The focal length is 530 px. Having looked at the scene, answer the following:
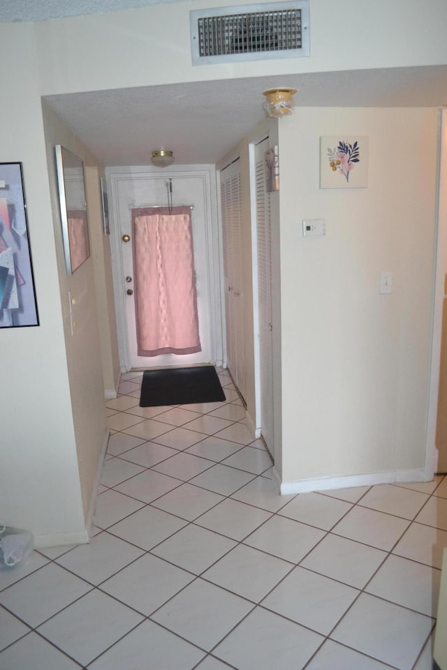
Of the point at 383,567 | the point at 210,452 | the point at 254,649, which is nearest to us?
the point at 254,649

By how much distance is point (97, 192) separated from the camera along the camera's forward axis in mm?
4145

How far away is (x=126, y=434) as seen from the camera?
3.79 meters

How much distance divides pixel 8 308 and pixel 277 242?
1310mm

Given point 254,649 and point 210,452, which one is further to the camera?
point 210,452

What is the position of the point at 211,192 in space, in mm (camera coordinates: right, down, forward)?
(-115, -1339, 4965)

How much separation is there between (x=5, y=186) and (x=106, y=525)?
1688 millimetres

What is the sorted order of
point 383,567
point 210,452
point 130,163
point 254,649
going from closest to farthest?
point 254,649 < point 383,567 < point 210,452 < point 130,163

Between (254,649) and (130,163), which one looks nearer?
(254,649)

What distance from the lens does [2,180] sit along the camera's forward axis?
2172 millimetres

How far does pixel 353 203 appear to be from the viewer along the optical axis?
2.62m

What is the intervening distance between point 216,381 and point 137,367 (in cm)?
93

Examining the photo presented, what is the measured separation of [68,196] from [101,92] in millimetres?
599

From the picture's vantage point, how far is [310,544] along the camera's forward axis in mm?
2469

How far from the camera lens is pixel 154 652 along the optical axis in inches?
74.4

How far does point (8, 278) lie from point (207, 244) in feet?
9.94

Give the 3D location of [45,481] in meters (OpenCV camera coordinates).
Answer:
(-0.83, 0.69, 2.47)

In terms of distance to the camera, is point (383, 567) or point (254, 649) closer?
point (254, 649)

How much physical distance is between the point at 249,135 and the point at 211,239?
79.3 inches

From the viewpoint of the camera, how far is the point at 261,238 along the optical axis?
10.4ft

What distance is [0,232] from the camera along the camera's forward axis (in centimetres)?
220

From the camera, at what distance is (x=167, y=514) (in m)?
2.76

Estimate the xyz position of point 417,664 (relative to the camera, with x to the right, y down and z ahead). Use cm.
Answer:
(66, 113, 180)
